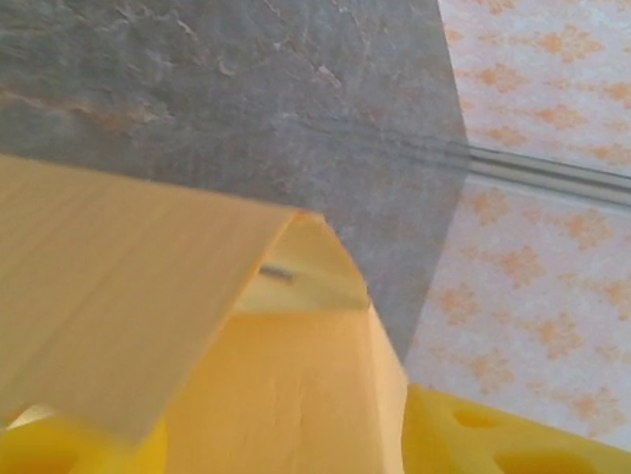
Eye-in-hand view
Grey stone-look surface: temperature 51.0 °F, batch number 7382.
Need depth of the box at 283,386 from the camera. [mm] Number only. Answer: 104
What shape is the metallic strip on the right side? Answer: It is long, narrow and straight.
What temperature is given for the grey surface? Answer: The temperature given for the grey surface is 51.0 °F.
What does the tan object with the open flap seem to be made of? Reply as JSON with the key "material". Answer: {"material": "cardboard"}
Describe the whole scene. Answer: An open tan container with a raised flap is seen close up, with yellow gripper parts at the bottom edge of the view. Behind it is a grey, stone-look surface with pale veins. To the right is a pale surface with an orange floral pattern, crossed by a shiny metallic strip.
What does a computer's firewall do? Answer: A firewall monitors network traffic and blocks connections that its rules don't allow.
